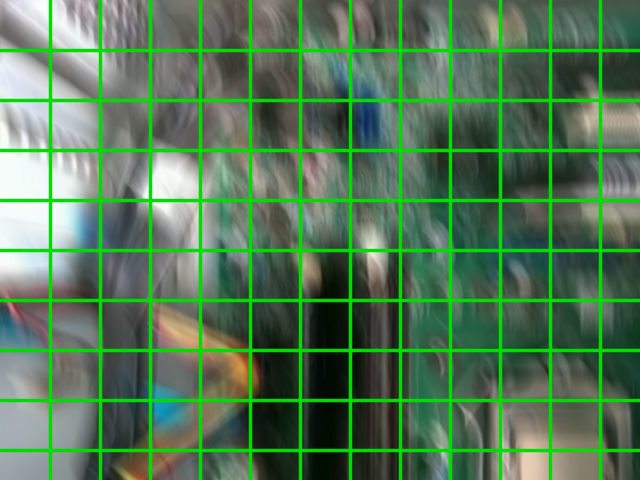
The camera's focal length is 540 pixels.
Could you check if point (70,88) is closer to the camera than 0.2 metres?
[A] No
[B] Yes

B

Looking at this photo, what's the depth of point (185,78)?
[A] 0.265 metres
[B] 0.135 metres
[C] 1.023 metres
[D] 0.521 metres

B

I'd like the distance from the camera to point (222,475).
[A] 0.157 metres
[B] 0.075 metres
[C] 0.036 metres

A

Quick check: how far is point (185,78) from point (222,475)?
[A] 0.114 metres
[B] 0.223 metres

A

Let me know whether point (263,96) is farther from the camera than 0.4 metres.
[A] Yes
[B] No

B

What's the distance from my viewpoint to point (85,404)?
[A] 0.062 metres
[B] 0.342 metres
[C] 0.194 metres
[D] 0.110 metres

C

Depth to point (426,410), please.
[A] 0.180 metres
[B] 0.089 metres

A

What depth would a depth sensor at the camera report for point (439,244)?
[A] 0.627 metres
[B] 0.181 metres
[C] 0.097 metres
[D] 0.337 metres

B

